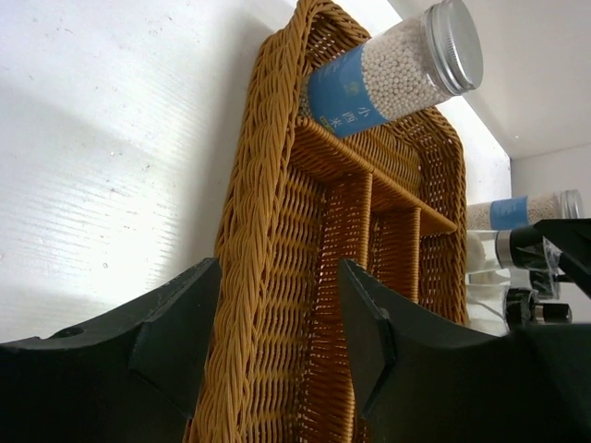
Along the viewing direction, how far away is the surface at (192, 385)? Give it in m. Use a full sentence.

Seen from the camera, the surface at (192, 385) lies at a depth of 0.113 m.

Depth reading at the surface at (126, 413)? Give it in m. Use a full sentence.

Along the camera's viewing axis, the surface at (126, 413) is 0.070 m out.

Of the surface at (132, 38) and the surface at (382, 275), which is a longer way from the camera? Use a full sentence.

Looking at the surface at (132, 38) and the surface at (382, 275), the one further back is the surface at (382, 275).

